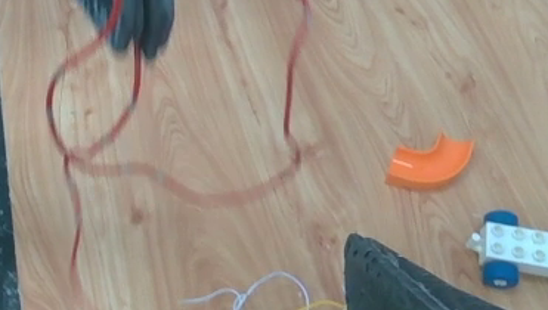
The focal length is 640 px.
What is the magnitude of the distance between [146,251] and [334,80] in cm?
25.9

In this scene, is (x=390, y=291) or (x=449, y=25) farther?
(x=449, y=25)

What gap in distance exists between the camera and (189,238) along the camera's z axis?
56.4 cm

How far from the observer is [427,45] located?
690 millimetres

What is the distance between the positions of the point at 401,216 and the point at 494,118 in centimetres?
14.4

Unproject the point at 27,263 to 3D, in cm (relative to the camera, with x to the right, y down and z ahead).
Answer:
(-22.2, 9.8, 54.4)

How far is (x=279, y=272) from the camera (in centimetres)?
55.2

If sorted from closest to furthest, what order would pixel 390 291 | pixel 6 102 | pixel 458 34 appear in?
pixel 390 291 → pixel 6 102 → pixel 458 34

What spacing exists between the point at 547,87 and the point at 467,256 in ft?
0.677

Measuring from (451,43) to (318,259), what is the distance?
11.14 inches

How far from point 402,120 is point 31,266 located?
377 millimetres

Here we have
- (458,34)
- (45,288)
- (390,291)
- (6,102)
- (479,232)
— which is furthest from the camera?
(458,34)

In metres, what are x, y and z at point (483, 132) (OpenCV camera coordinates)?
(0.196, -0.021, 0.636)

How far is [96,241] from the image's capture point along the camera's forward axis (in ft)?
1.833

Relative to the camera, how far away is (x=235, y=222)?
57.5 centimetres

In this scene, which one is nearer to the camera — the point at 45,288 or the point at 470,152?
the point at 45,288

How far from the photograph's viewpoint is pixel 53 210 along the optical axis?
572 mm

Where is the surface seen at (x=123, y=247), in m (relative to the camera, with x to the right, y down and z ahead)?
(-0.136, 0.083, 0.557)

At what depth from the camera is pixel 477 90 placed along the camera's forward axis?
2.168ft

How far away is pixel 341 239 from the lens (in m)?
0.571

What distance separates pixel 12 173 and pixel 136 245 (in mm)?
150

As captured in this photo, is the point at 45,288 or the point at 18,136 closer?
the point at 45,288

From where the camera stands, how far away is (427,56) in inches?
26.84
